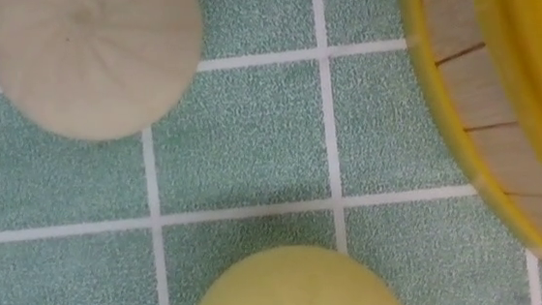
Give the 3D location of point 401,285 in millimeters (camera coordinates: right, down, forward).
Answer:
(32, 33, 226)

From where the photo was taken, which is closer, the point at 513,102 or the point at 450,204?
the point at 513,102

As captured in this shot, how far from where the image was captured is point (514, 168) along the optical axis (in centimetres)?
19.7

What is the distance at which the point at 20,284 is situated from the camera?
0.214m

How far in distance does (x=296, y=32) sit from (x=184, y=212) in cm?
5.3

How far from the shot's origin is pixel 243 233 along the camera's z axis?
0.222m

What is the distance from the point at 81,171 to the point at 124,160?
0.011 m

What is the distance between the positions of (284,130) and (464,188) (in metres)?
0.047

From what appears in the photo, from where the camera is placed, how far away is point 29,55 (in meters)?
0.185

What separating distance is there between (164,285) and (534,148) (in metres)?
0.094

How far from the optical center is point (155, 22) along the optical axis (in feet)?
0.634

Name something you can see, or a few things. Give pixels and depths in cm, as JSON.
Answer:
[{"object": "beige-white bun", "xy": [93, 30], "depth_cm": 18.8}]

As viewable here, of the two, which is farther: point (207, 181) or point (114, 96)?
point (207, 181)

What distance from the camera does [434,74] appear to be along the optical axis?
8.50 inches

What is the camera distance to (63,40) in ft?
0.609

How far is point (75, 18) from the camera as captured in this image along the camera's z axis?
18.7 centimetres

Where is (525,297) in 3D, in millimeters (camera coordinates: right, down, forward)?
(62, 36, 229)
